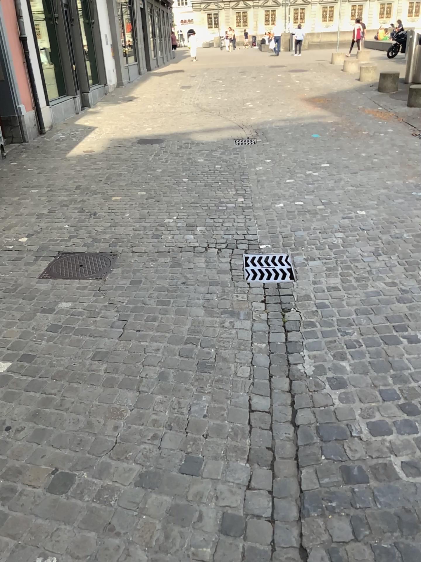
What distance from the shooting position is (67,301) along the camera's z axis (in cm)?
317

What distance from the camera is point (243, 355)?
2582 millimetres

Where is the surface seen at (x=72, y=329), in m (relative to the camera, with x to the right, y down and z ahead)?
(-0.84, 0.33, 2.84)

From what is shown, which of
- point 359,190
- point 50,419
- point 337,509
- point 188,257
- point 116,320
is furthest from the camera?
point 359,190

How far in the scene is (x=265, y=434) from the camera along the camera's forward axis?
2.05 meters

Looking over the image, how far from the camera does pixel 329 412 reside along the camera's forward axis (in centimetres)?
214

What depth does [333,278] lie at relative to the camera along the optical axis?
3340mm

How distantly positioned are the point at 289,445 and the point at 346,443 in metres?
0.24

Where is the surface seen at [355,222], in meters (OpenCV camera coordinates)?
(1.34, -0.49, 4.26)

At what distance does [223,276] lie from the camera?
3.46 meters

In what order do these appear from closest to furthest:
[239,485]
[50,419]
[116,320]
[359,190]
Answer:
[239,485], [50,419], [116,320], [359,190]

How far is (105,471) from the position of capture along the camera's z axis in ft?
6.17

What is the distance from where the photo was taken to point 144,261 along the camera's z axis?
3.74 metres

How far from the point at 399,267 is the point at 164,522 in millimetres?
2475

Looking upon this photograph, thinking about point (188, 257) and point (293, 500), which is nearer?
point (293, 500)

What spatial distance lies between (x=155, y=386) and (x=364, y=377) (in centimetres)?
105

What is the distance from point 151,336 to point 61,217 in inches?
95.1

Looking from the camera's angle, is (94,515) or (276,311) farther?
(276,311)

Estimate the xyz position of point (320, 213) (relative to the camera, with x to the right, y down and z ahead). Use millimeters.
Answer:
(1079, -604, 4539)

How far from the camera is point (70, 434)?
206 cm

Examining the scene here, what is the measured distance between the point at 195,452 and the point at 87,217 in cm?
322

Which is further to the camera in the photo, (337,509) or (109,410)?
(109,410)

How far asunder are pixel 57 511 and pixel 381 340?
183 cm
